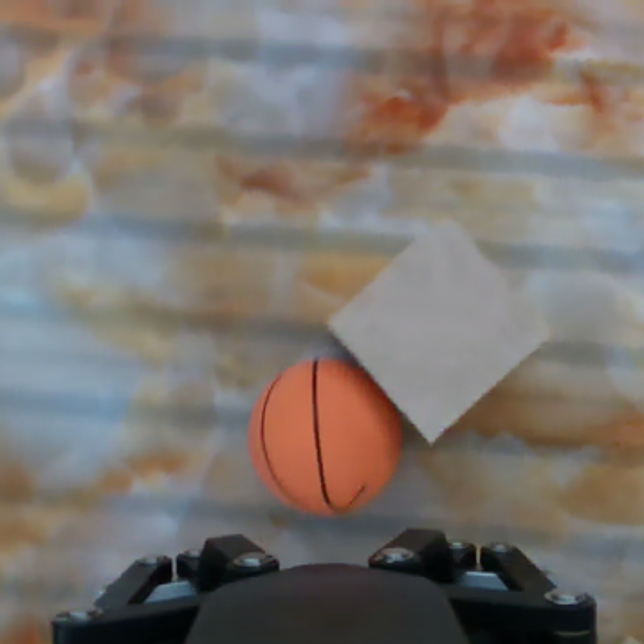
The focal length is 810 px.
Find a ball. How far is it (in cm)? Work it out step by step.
Position in the image: (325, 417)
Edges: (270, 384), (377, 491)
Span in the image = √((377 − 270)² + (491 − 384)²) = 151 px
Actual span ≈ 5.8 cm
Distance from the camera = focal length × actual span ÷ span in the image = 810 × 5.8 ÷ 151 = 31.1 cm
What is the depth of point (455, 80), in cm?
35.8
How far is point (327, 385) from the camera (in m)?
0.31
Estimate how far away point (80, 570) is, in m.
0.36
